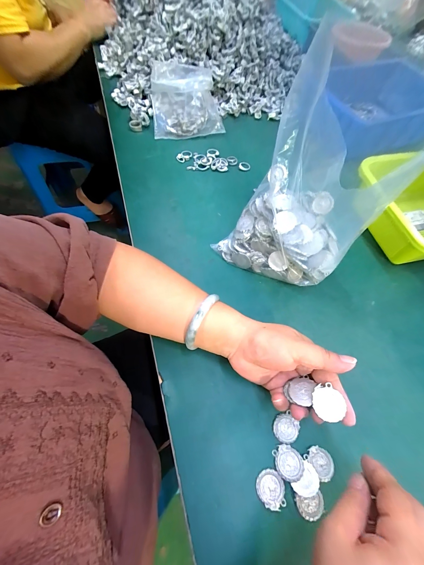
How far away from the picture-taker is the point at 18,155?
2.827 ft

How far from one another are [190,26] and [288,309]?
24.22 inches

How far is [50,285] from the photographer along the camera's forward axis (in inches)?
8.60

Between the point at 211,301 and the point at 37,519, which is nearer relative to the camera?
the point at 37,519

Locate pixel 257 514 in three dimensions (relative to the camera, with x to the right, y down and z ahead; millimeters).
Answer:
(44, 223, 223)

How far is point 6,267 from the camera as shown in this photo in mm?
182

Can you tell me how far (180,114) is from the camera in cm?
48.9

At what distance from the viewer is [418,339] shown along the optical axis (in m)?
0.323

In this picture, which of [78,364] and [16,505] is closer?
[16,505]

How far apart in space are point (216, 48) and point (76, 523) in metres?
0.778

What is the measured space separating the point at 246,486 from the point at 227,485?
0.020m

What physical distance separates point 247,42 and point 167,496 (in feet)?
3.476

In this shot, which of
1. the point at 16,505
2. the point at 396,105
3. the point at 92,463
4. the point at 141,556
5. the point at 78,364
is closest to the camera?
the point at 16,505

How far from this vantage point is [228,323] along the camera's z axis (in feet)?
0.790

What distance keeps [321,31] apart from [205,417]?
0.382 m

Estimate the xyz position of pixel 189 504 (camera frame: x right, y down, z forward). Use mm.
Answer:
(-21, 212, 222)

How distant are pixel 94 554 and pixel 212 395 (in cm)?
14.7

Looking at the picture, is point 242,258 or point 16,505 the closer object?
point 16,505

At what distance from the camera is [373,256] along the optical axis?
0.382 m

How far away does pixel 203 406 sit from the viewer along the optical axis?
0.263 meters

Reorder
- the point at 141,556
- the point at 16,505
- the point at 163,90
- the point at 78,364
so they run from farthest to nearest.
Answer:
the point at 163,90, the point at 141,556, the point at 78,364, the point at 16,505

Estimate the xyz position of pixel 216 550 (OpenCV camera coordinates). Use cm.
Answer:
(0.4, 24.1, 20.9)

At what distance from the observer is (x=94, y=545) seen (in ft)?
0.544
